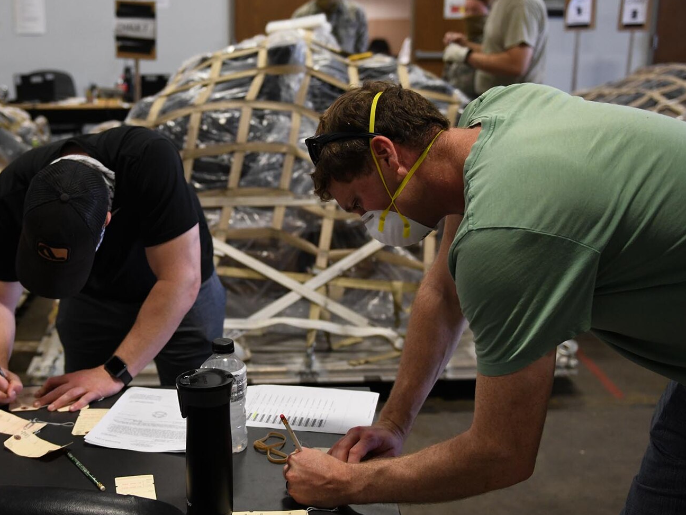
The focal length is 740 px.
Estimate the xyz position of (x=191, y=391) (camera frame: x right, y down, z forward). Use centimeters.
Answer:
(-24, 21, 115)

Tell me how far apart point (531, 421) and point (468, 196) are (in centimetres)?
34

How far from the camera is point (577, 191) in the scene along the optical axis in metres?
1.07

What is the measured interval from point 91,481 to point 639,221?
100 cm

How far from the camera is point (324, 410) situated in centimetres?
161

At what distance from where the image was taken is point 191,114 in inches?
144

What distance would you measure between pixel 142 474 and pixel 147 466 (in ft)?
0.10

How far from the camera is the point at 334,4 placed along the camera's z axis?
540 centimetres

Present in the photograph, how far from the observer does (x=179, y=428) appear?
1504 mm

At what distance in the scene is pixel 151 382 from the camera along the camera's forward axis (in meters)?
3.17

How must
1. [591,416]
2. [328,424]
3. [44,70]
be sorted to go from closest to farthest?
[328,424], [591,416], [44,70]

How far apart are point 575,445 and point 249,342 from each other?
1470 millimetres

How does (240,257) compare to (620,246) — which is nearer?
(620,246)

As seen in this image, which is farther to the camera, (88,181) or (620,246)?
(88,181)

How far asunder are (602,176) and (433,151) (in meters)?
0.30

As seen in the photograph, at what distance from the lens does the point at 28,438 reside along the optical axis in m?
1.43

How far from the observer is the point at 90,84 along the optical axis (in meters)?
7.46

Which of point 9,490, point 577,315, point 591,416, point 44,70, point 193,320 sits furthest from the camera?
point 44,70

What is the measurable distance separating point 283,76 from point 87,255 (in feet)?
8.03

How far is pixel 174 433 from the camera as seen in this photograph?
148 cm

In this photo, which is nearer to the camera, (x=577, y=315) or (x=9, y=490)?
(x=9, y=490)

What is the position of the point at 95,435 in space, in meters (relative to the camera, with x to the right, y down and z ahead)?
(-0.50, 0.36, 1.45)

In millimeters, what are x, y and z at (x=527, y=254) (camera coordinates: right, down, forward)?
(248, -4, 1034)
